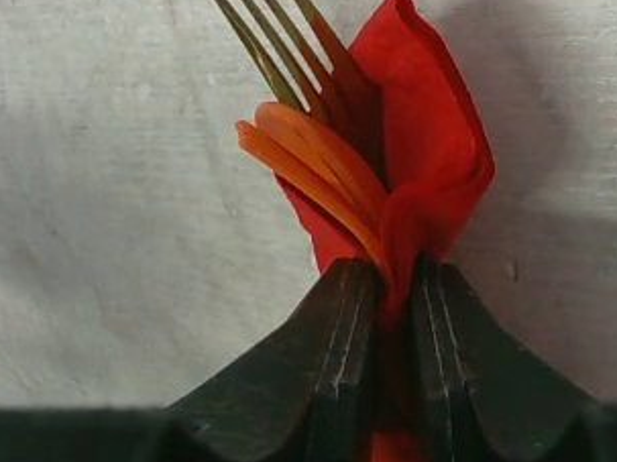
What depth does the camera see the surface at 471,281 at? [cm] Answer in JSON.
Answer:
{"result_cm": 17.0}
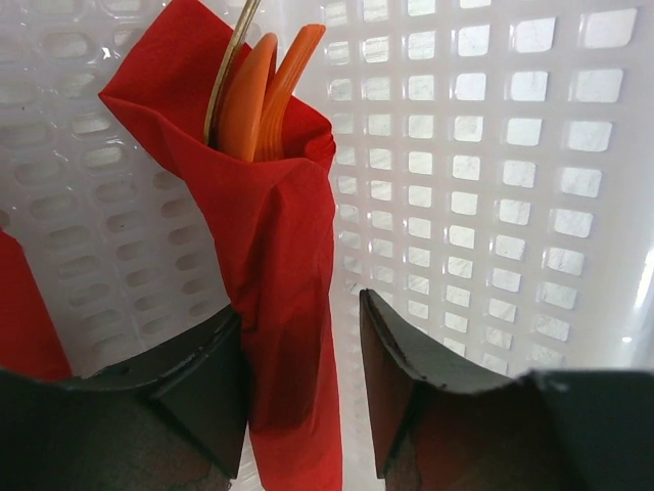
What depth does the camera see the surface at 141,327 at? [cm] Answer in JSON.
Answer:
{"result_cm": 13.8}
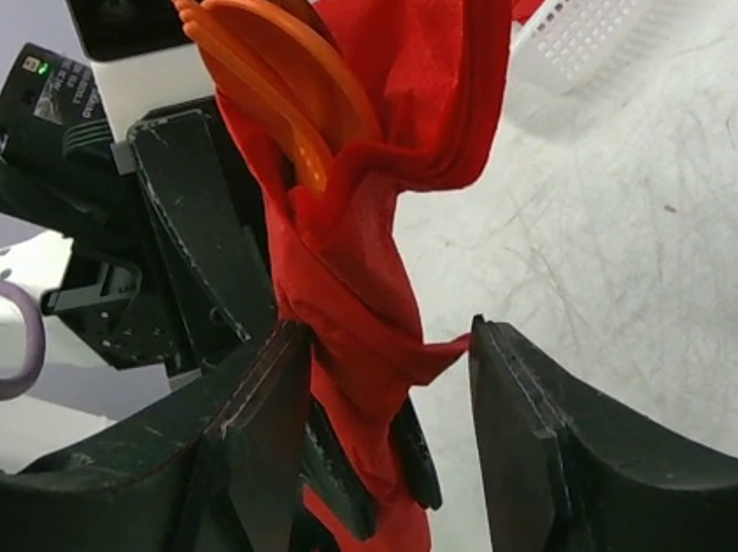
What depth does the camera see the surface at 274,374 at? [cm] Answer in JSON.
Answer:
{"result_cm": 11.2}
